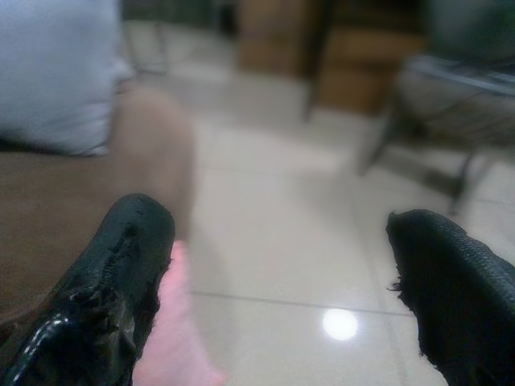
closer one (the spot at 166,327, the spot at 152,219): spot at 152,219
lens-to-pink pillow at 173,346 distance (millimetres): 456
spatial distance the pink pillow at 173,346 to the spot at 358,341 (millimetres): 501
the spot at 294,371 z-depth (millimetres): 705
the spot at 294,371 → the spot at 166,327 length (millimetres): 394
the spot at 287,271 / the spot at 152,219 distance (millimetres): 856
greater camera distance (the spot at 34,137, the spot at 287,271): spot at 287,271
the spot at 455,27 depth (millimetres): 1049
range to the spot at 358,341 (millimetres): 778
